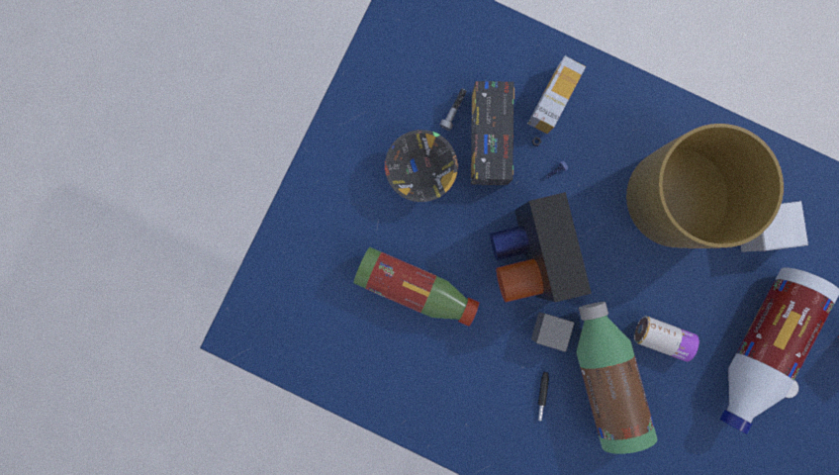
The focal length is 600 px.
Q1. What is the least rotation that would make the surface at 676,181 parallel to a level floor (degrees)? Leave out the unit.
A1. 0

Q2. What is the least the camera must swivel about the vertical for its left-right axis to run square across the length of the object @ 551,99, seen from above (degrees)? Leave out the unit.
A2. 28

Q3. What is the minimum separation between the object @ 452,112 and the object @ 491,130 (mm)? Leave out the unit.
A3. 7

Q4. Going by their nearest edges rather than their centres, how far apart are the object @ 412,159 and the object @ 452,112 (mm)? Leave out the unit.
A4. 26

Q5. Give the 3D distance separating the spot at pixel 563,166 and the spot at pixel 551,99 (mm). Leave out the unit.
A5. 80

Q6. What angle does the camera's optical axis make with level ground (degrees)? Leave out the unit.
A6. 87

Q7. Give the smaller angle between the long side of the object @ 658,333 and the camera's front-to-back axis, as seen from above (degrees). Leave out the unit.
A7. 69

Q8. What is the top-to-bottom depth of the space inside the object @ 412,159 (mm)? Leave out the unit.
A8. 35

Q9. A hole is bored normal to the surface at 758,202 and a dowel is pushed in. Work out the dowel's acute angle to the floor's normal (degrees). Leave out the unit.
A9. 89

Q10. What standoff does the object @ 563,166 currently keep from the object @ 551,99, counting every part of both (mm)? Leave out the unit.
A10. 37

